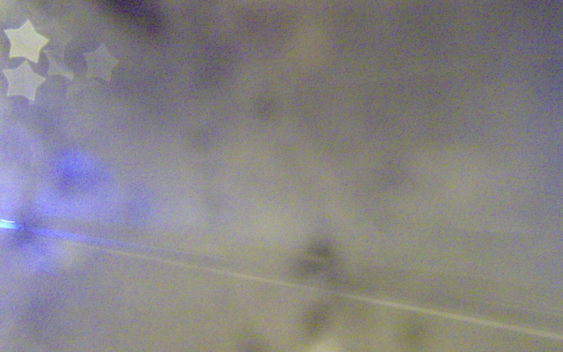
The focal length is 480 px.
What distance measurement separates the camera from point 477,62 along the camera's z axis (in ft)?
20.3

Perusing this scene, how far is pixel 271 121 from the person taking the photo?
8.17m

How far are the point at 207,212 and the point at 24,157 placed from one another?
26.7ft

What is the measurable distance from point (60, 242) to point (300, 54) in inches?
232

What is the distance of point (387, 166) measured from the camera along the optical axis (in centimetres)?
692

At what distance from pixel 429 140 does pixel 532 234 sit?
165 centimetres

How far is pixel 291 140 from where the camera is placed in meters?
7.93

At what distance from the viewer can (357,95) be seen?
7124mm

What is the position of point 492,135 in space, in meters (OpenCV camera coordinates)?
(2.59, -0.49, 6.13)

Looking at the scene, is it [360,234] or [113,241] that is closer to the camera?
[360,234]

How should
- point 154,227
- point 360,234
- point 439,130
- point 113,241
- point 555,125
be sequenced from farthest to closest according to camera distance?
1. point 113,241
2. point 154,227
3. point 360,234
4. point 439,130
5. point 555,125

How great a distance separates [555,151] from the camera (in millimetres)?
5745

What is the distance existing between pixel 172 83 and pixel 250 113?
6.92 feet

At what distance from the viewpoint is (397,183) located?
22.4 ft

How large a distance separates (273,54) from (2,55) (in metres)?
9.37

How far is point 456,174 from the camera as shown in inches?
251

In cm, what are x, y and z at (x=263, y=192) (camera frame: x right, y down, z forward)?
(-32, 27, 821)

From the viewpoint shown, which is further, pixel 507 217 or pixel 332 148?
pixel 332 148

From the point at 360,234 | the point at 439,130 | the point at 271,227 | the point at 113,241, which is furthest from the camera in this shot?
the point at 113,241

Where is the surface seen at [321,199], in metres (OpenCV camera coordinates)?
(0.60, 0.36, 7.48)

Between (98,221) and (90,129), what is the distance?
236 centimetres

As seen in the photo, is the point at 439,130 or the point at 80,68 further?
the point at 80,68

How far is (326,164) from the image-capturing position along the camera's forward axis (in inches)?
295
